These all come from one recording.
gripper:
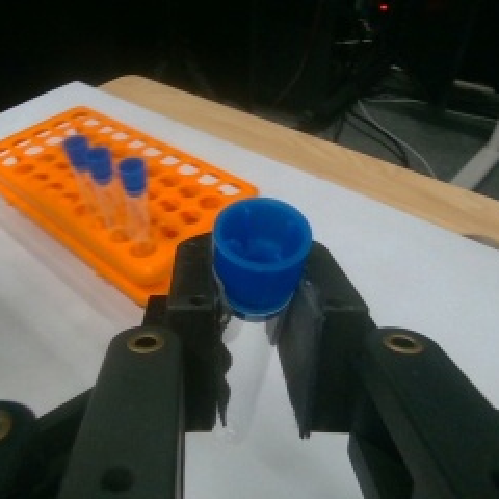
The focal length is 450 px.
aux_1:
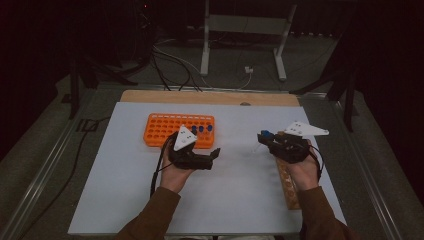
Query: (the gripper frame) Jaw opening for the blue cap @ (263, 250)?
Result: About 0.016 metres
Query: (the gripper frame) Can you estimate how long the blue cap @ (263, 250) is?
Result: About 0.023 metres
